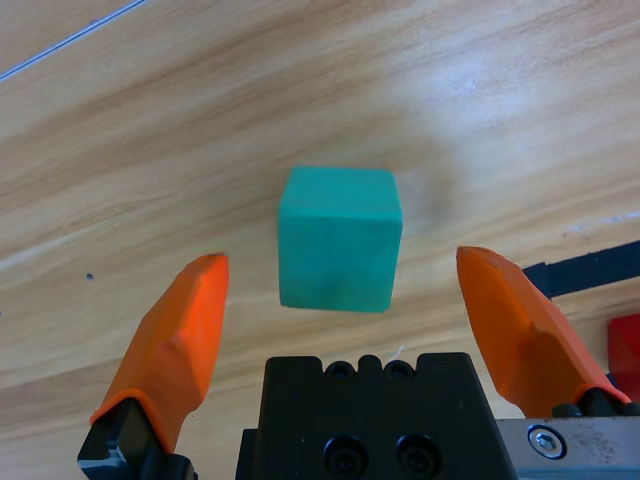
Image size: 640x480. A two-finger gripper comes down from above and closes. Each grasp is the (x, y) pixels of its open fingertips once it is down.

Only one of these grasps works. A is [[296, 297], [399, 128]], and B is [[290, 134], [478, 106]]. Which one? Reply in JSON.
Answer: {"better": "A", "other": "slips"}

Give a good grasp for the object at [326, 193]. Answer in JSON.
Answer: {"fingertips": [[262, 219], [415, 227]]}

